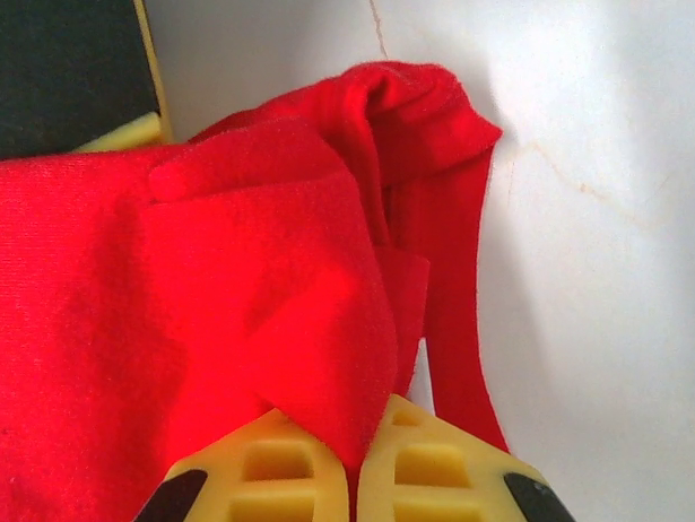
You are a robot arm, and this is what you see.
The camera's distance to the surface at (592, 20) comes out to 14cm.
The surface at (38, 453) lies at roughly 9cm from the camera.
Seen from the camera, the surface at (415, 140) lies at a depth of 13cm.
Of the surface at (675, 46) and the surface at (68, 97), the more distant from the viewpoint is the surface at (675, 46).
The surface at (656, 271) sits 14cm from the camera.
